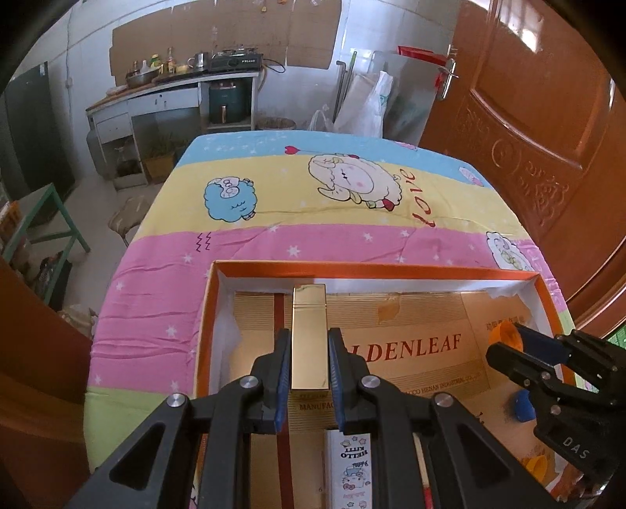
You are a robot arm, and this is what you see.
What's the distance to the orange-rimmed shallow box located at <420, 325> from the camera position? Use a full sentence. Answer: From the lens, the orange-rimmed shallow box located at <420, 325> is about 15.3cm away.
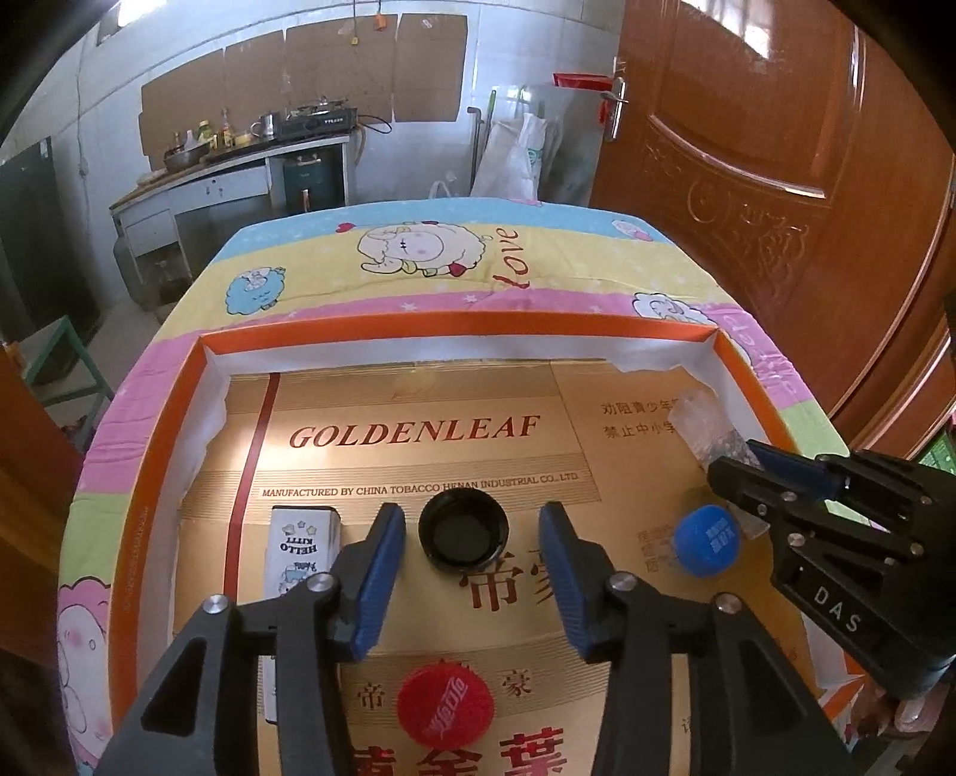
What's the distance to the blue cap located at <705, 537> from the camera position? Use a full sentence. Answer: From the lens, the blue cap located at <705, 537> is about 12.0cm away.
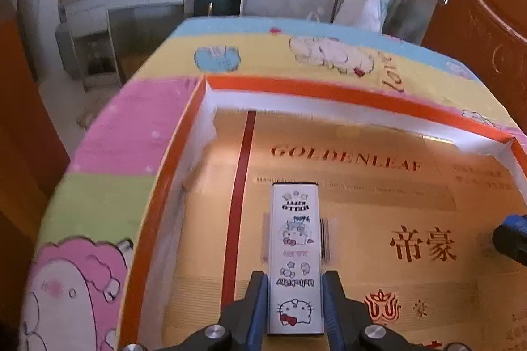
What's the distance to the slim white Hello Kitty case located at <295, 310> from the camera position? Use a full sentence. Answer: From the lens, the slim white Hello Kitty case located at <295, 310> is about 11.3cm away.
